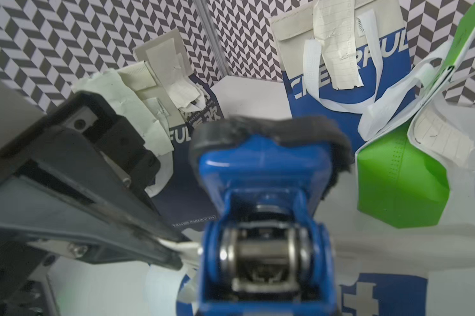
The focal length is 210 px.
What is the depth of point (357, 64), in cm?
33.1
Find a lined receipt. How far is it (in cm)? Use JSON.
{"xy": [334, 7], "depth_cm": 31.1}
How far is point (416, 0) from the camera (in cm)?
40.1
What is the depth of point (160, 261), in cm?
9.2
